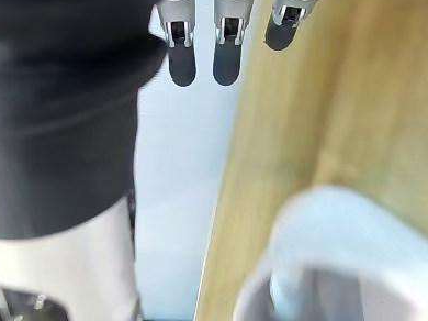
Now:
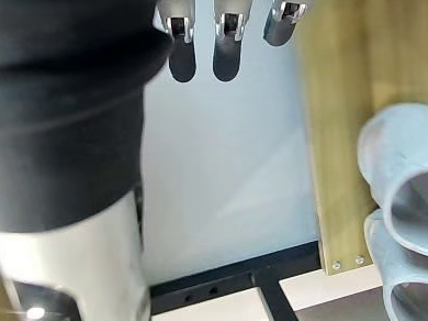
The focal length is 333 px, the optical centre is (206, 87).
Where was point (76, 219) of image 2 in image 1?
on the gripper
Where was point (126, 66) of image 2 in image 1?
on the gripper
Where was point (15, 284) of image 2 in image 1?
on the gripper
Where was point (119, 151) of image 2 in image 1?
on the gripper
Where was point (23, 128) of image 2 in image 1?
on the gripper
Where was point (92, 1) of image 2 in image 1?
on the gripper
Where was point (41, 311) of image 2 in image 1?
on the gripper
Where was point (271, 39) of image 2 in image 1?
on the gripper
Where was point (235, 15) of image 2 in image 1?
on the gripper
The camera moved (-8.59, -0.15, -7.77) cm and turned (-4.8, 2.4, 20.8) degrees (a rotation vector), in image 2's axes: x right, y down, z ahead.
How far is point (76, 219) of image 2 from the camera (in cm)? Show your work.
In image 1: it moves with the camera, so can't triangulate
Depth: about 5.8 cm
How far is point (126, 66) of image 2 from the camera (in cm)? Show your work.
In image 1: it moves with the camera, so can't triangulate
Depth: about 5.4 cm
